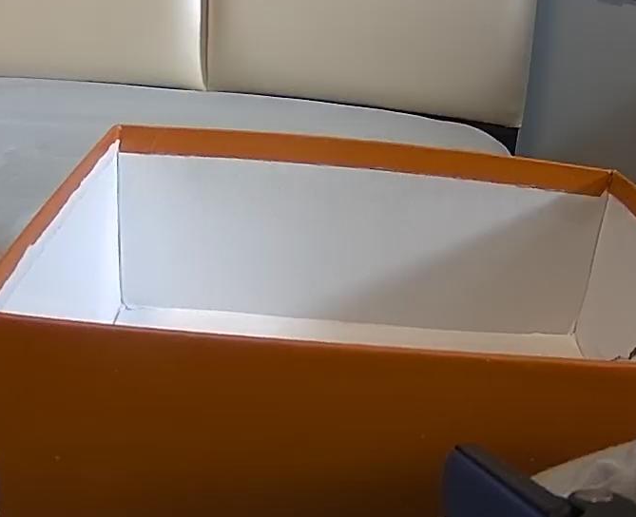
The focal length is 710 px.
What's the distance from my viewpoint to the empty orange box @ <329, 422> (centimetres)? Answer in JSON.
{"answer_cm": 19.6}
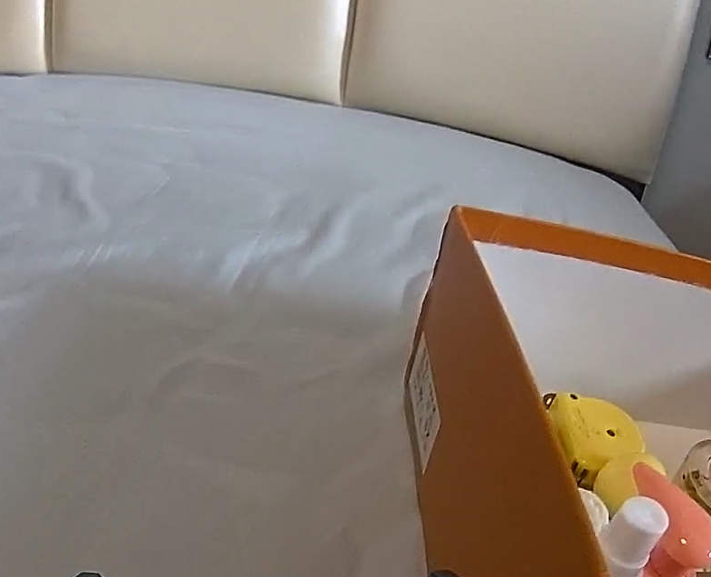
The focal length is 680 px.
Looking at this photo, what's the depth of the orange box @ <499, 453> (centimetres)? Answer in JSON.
{"answer_cm": 20.4}
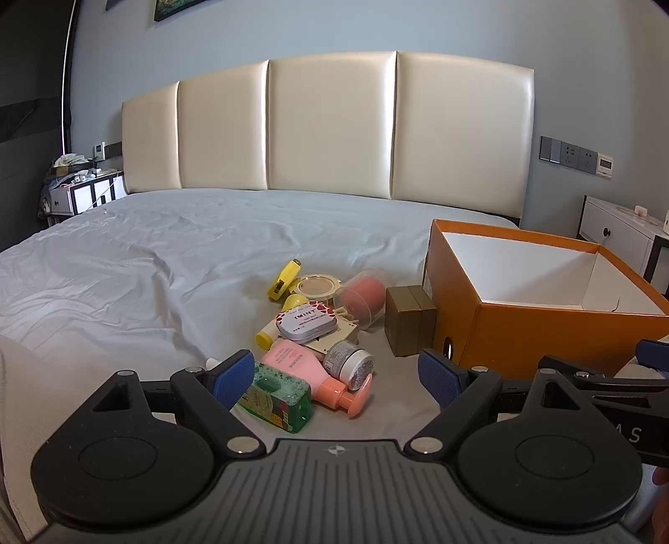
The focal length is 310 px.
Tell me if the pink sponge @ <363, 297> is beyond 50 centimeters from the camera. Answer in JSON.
{"answer": false}
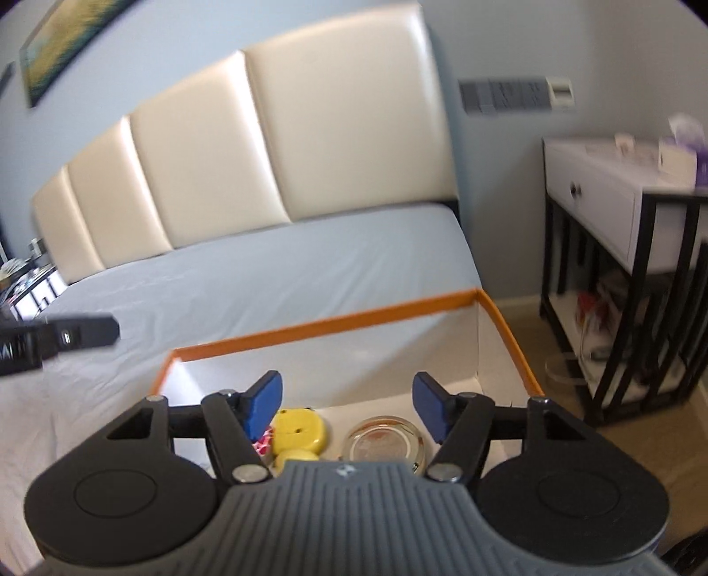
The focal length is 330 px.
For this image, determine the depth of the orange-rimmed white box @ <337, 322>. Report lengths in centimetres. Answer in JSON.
{"answer_cm": 29.0}
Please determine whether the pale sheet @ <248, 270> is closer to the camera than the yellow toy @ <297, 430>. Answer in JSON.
{"answer": false}
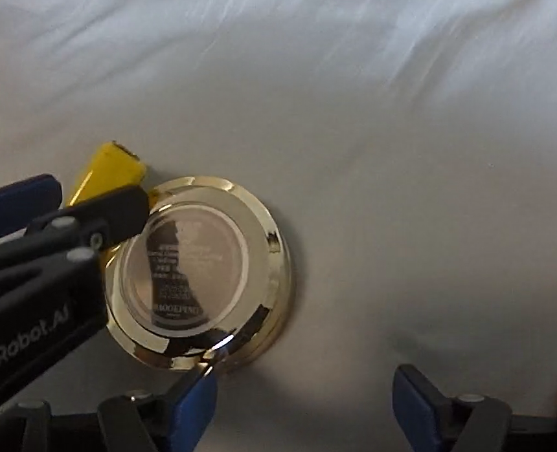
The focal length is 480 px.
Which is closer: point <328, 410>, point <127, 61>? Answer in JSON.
{"answer": "point <328, 410>"}
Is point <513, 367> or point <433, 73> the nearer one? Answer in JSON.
{"answer": "point <513, 367>"}
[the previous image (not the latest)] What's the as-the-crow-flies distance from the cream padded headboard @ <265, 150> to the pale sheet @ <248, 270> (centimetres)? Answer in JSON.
{"answer_cm": 30.6}
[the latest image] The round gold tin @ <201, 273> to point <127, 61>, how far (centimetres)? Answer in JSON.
{"answer_cm": 17.0}
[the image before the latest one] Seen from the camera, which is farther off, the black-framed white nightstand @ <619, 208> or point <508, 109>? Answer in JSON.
{"answer": "point <508, 109>"}
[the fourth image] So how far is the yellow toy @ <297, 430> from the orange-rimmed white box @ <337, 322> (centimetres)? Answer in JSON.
{"answer_cm": 11.8}
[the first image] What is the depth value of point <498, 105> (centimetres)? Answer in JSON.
{"answer_cm": 93.8}
